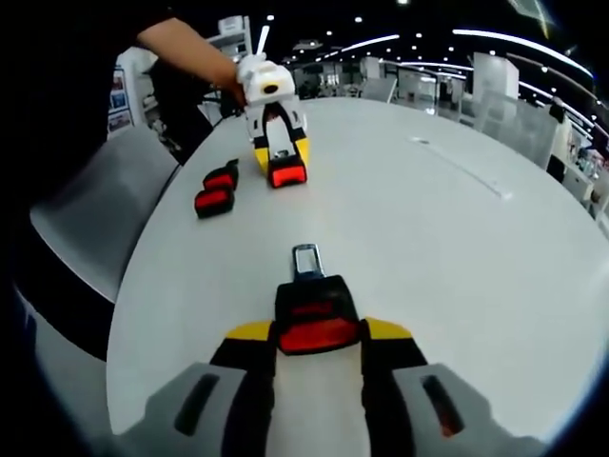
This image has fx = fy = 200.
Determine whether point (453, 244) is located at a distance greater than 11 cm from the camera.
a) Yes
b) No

a)

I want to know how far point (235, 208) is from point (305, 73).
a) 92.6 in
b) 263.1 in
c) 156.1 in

b)

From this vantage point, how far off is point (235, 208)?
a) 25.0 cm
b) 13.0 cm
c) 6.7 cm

a)

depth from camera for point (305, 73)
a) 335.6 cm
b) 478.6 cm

b)

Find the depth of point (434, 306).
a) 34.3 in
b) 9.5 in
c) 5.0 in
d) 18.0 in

c)

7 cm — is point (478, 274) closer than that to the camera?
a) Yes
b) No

b)

